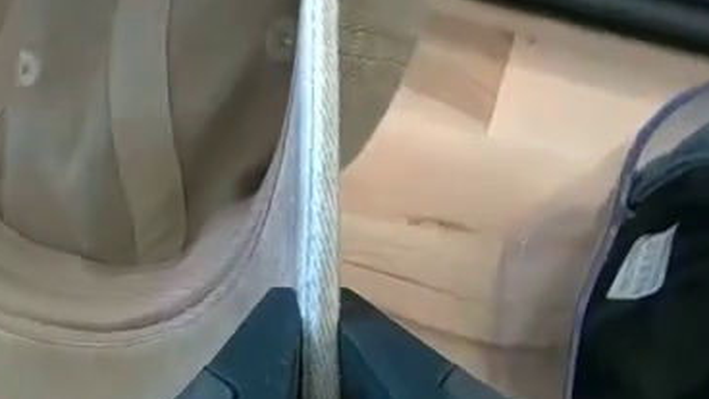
Q: quick check: the point at column 293, row 367 or the point at column 592, row 382 closer to cam?
A: The point at column 293, row 367.
Q: Estimate the distance between the camera and the point at column 442, row 4.
A: About 0.257 m.
Q: i need the depth for the point at column 490, row 257
A: About 0.245 m.
Q: Looking at this photo, what's the depth of the point at column 528, row 182?
A: About 0.250 m.
Q: Please tell me the depth of the point at column 405, row 234 as seen from the camera.
A: About 0.243 m.
Q: Determine whether the point at column 499, row 20 is located at a distance greater than 0.4 m from the camera.
A: No.
